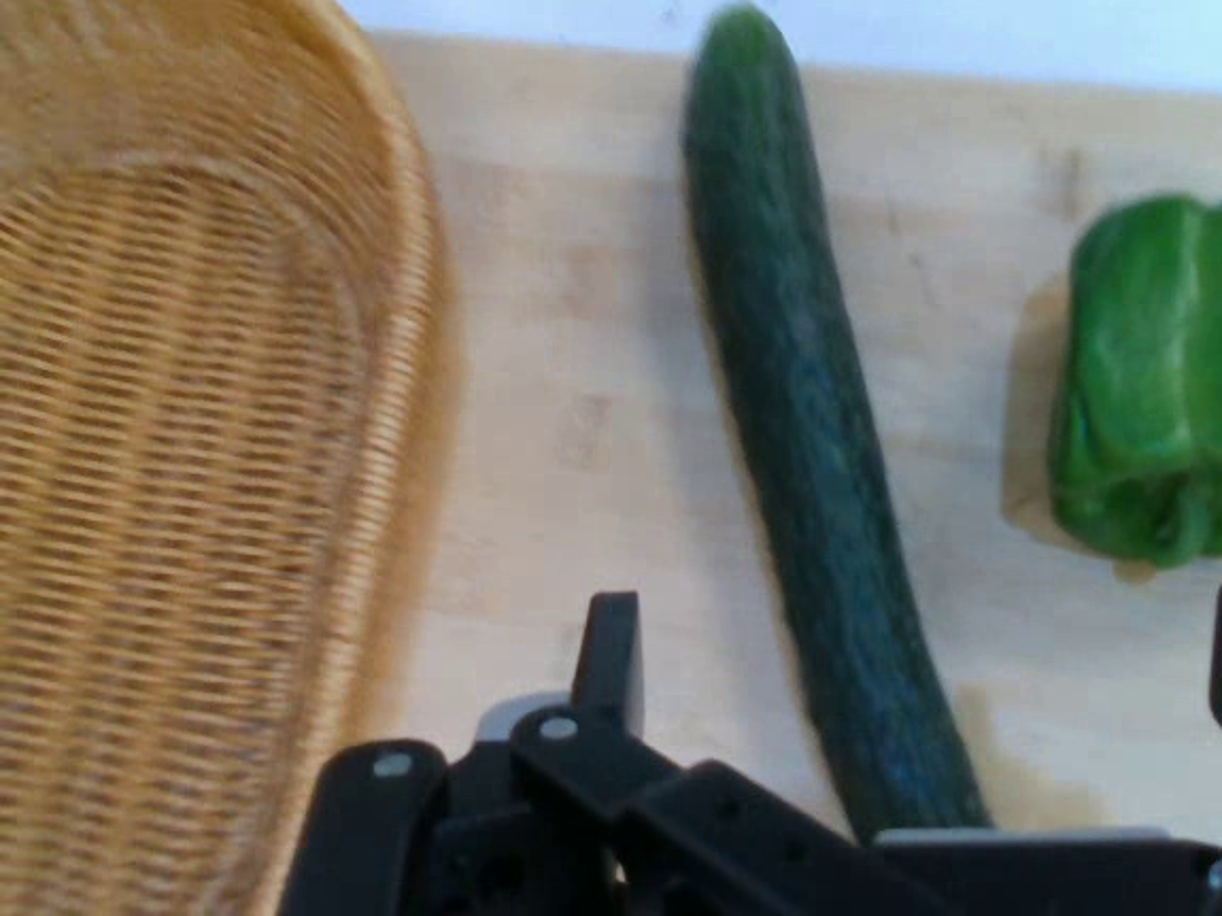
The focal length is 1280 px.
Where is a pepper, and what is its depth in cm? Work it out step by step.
Position in the image: (1189, 392)
Edge pixels: (1189, 561), (1208, 205)
Size in pixels = √((1208 − 1189)² + (561 − 205)²) = 357 px
Actual size ≈ 8.6 cm
Depth = focal length × actual size ÷ size in pixels = 1280 × 8.6 ÷ 357 = 30.8 cm
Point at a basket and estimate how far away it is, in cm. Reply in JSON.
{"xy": [192, 428], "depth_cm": 39.0}
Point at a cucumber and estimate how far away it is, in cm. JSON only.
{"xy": [815, 428], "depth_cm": 33.2}
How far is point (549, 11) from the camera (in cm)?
43.0
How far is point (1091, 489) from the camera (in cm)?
30.4
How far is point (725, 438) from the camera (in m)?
0.37
